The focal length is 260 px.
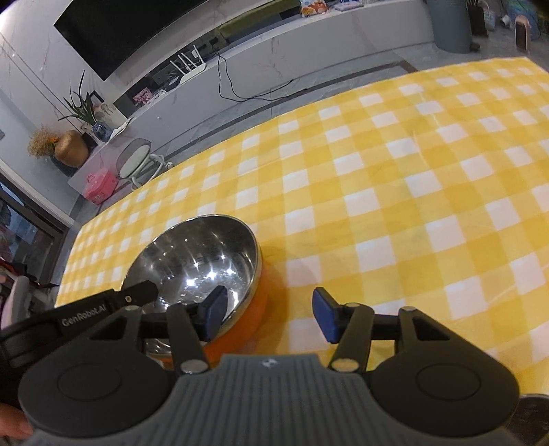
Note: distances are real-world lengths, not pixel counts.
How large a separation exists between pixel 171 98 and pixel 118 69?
549 millimetres

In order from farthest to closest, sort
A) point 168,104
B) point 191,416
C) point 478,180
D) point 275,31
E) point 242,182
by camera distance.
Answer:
point 168,104 → point 275,31 → point 242,182 → point 478,180 → point 191,416

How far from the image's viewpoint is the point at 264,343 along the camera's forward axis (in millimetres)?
193

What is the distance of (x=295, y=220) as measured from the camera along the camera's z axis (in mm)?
245

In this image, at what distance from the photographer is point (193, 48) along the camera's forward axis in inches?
48.86

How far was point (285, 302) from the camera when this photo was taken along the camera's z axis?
20.5 centimetres

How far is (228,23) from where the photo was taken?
1159mm

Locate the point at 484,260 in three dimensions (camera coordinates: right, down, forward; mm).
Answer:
(160, 22, 142)

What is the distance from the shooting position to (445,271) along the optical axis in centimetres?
15.5

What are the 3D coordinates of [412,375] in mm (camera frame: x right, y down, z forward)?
(35, 35, 48)

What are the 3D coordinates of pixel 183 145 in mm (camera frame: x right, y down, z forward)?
(-513, -504, 1408)

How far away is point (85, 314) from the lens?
0.11 meters

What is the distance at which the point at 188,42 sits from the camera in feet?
4.00

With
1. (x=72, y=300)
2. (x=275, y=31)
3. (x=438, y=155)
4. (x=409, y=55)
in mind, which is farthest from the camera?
(x=275, y=31)

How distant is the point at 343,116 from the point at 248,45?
122.1cm

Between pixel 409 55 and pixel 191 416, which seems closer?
pixel 191 416

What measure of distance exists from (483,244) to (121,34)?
1840mm

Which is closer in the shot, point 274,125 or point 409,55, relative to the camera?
point 274,125

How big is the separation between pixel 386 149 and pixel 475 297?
170mm

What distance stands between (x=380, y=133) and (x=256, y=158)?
0.16 metres

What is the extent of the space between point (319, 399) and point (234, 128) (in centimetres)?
135.5

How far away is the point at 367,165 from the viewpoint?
0.24 meters

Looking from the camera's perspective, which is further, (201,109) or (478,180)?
(201,109)
